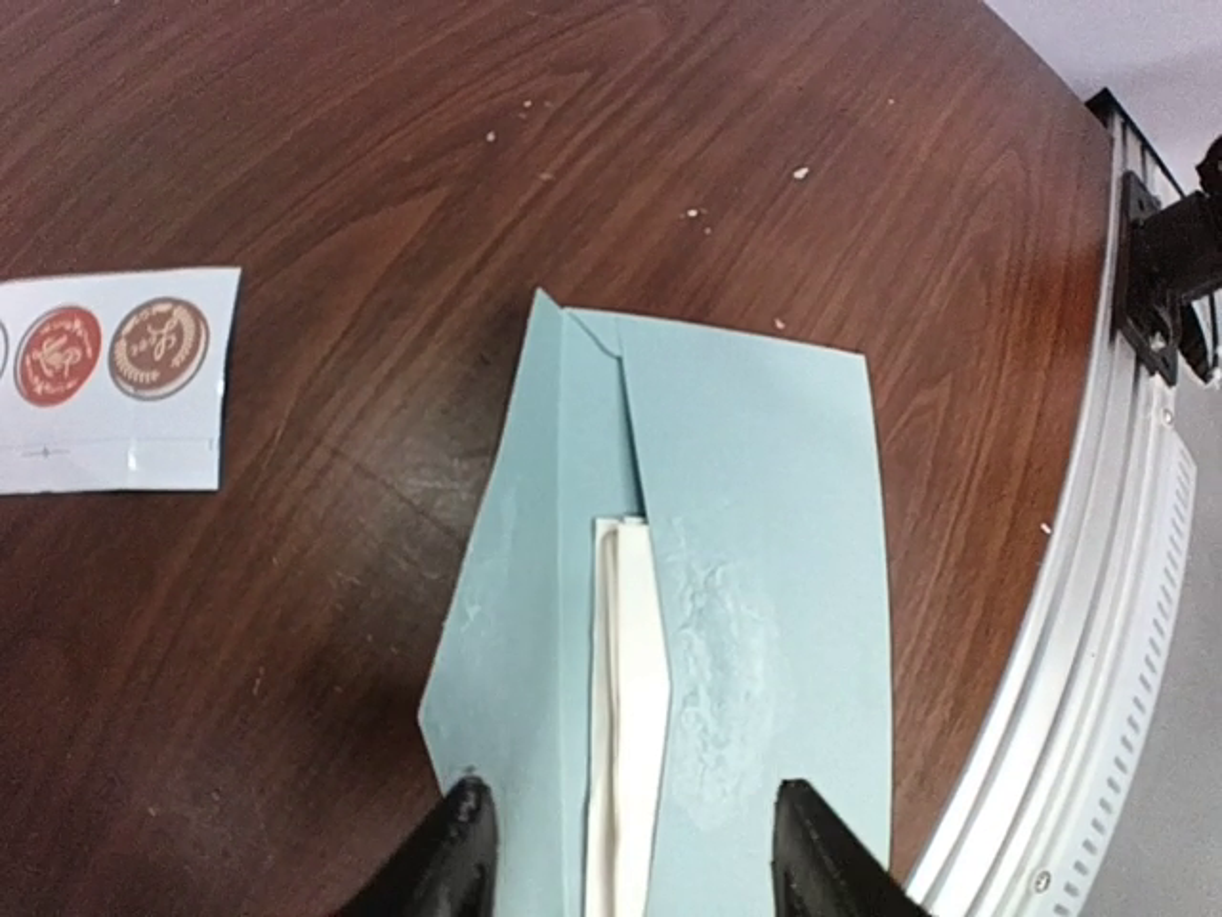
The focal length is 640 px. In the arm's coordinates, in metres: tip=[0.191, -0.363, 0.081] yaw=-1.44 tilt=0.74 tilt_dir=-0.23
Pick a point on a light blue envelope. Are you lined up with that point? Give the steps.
Light blue envelope: at (732, 438)
Spot straight below the gripper: (549, 743)
Error right in the image ≈ 0.054 m
Error up in the image ≈ 0.090 m
Image right, in the arm's axes = (cos(yaw), sin(yaw)) = (cos(-1.44), sin(-1.44)) = (0.130, -0.991)
Image up, in the arm's axes = (-sin(yaw), cos(yaw)) = (0.991, 0.130)
Move = error right × image right + error up × image up = 0.054 × (0.130, -0.991) + 0.090 × (0.991, 0.130) = (0.096, -0.042) m
Goal = tip + move = (0.191, -0.363) + (0.096, -0.042) = (0.287, -0.405) m
Distance to move = √(0.096² + (-0.042)²) = 0.105 m
Lined up (within 0.02 m)? 0.105 ≥ 0.02, so no
